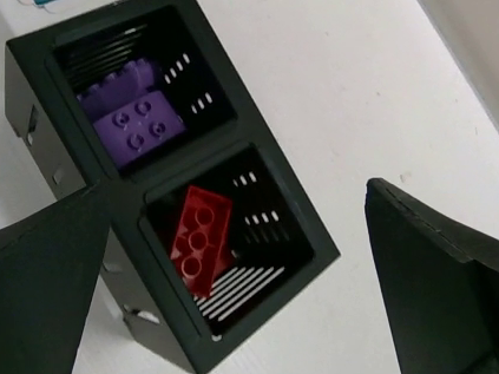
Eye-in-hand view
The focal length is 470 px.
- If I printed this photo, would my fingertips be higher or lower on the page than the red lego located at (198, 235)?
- In the photo, the fingertips appear higher than the red lego located at (198, 235).
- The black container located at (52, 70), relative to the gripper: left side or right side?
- I'm going with left.
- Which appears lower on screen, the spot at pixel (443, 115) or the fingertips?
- The fingertips are lower in the photo.
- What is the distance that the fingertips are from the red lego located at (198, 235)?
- Estimated at 157 millimetres.
